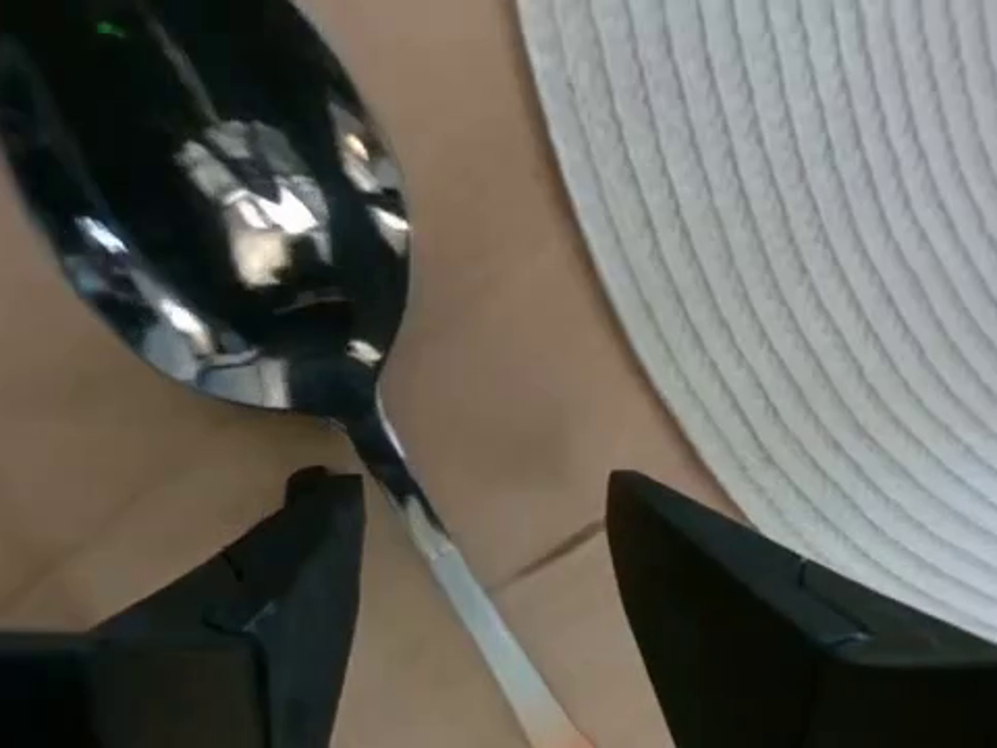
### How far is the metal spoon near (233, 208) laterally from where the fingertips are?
left: 3.2 cm

